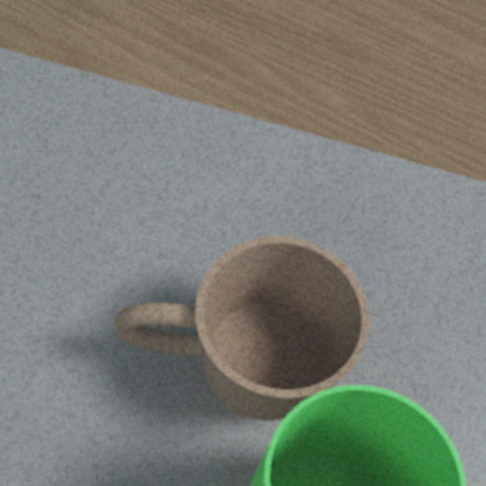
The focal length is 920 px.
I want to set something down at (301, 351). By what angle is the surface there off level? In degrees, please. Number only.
0
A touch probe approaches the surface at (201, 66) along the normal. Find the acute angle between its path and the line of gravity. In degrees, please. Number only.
0
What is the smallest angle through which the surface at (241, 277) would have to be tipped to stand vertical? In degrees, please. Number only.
7
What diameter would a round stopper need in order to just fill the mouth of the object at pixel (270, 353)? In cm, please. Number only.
6.7
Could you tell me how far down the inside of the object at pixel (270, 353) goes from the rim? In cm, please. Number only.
5.2
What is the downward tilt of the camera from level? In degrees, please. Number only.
63
